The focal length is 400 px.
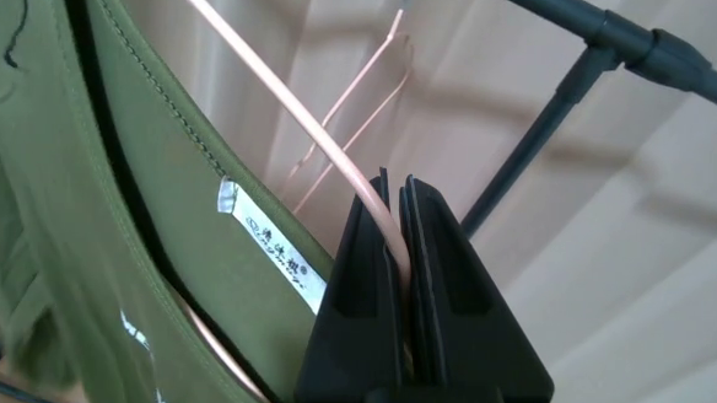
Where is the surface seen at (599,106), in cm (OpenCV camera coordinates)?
(32.0, -12.6, 51.3)

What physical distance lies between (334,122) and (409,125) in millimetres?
112

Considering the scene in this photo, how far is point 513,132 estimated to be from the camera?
1.826 ft

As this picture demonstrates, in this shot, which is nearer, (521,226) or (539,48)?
(539,48)

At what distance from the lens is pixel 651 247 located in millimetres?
655

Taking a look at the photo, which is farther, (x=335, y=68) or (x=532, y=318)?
(x=532, y=318)

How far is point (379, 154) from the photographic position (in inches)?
24.44

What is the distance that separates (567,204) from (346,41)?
42.5 cm

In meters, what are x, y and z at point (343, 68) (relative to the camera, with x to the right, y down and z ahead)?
(-0.019, -0.182, 0.544)

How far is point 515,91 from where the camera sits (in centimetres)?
52.1

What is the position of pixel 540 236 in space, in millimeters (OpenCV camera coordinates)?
(318, 60, 677)

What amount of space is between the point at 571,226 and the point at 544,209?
0.206 ft

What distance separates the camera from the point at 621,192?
1.952ft

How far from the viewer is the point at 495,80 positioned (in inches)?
20.32

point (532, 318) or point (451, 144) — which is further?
point (532, 318)

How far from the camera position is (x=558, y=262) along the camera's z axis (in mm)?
711

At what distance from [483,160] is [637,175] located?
22.7 cm

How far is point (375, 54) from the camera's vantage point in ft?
1.709

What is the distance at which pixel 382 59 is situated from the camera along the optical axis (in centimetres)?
52.8

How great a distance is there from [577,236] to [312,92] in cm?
49.9

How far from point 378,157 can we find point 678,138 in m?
0.416
